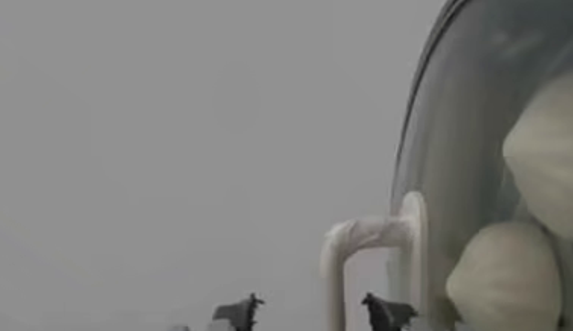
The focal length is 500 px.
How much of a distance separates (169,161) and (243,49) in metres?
0.141

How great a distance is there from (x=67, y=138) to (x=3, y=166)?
68mm

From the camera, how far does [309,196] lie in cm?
51.8

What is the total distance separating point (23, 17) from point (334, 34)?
325mm

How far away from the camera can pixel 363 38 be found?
54.1 cm

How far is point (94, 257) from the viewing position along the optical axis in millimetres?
496

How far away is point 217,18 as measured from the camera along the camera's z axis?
0.536 metres

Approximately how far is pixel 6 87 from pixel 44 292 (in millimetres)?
211

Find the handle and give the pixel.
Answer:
[335,278]

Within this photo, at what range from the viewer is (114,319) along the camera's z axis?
0.490m

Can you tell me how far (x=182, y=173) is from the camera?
1.681 ft

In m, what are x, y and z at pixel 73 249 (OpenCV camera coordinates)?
(-0.214, 0.084, 0.495)

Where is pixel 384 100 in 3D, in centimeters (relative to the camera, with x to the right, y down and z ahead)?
(10.3, -6.7, 53.2)

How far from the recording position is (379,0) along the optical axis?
1.792ft

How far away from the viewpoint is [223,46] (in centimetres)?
53.2
